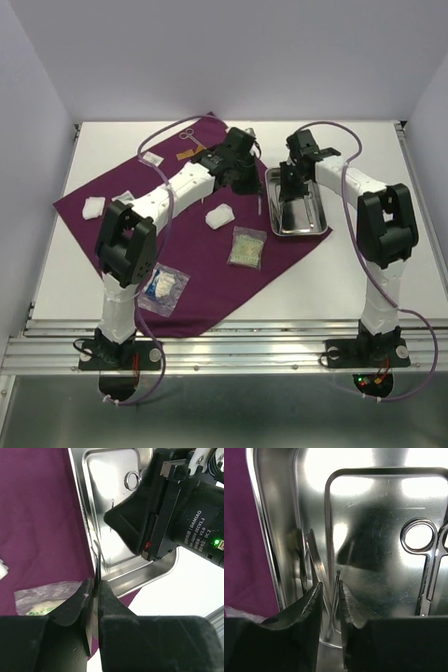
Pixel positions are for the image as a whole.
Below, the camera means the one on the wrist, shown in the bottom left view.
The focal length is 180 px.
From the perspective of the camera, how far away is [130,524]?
0.671 ft

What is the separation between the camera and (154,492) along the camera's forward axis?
15.5 centimetres

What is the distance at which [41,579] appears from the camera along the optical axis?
25.0 cm

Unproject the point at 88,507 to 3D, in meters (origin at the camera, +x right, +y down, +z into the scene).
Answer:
(-0.034, -0.075, 0.258)

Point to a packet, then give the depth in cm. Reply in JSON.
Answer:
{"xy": [42, 597], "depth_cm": 25.1}

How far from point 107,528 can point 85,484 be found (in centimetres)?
7.1

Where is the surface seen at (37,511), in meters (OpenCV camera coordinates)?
(-0.094, -0.061, 0.225)

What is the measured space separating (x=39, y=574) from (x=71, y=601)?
17.1cm

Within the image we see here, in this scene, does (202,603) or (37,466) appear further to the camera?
(202,603)

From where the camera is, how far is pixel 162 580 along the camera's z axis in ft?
1.273

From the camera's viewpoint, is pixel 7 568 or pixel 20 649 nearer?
pixel 20 649

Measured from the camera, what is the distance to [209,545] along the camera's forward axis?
0.476ft

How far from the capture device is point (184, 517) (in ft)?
0.504

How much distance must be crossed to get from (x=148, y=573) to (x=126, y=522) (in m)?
0.145

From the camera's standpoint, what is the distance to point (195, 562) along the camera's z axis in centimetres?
43.4

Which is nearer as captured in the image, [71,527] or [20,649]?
[20,649]

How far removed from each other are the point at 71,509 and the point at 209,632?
0.790 ft

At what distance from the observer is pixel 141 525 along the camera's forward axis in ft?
0.625
